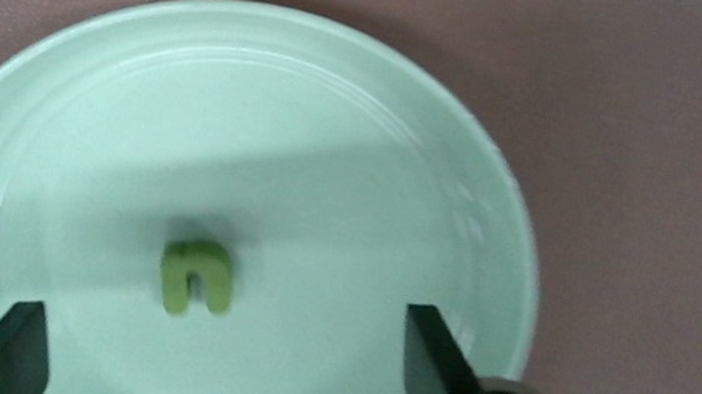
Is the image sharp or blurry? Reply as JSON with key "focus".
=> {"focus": "blurry"}
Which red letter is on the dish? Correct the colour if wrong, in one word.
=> Green
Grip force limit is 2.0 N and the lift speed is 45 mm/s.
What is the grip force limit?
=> 2.0 N
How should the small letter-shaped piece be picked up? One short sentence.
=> Close the jaws gently on its two outer sides, keeping clear of the surface beneath.
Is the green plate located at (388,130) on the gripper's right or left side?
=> right
